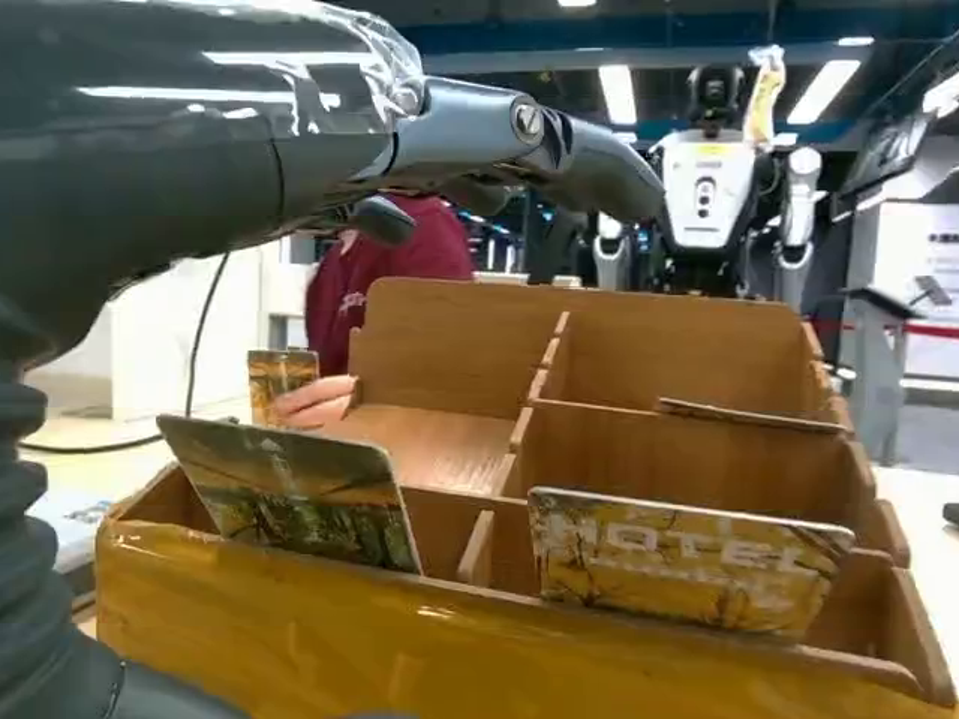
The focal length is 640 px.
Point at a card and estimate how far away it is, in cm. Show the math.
Pixel: (728, 569)
Opposite edges: (534, 546), (830, 585)
Apparent size = √((830 − 534)² + (585 − 546)²) = 299 px
Physical size ≈ 5.4 cm
Depth = focal length × physical size ÷ apparent size = 640 × 5.4 ÷ 299 = 11.6 cm
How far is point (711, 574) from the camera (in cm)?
11.9
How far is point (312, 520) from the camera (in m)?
0.15
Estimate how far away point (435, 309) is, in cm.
30.5
